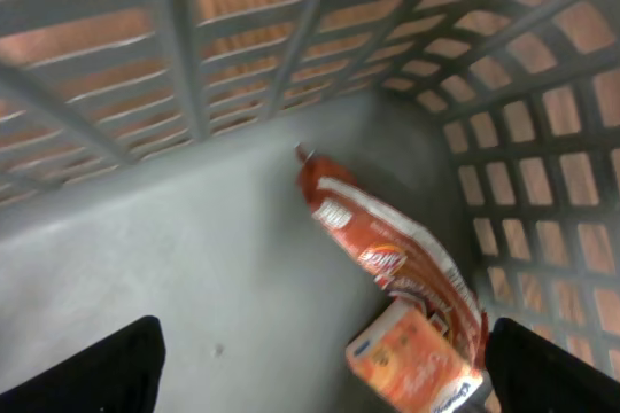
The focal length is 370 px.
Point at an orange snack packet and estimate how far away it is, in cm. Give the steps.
Position in the image: (387, 242)
Opposite edges: (372, 274), (420, 225)
Size in the image = sqrt((420 - 372)^2 + (274 - 225)^2) = 69 px
Physical size: about 4.3 cm
Distance = focal length * physical size / size in the image = 370 * 4.3 / 69 = 23.1 cm
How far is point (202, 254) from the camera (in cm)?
21.0
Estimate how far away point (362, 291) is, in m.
0.24
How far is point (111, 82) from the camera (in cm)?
9.8
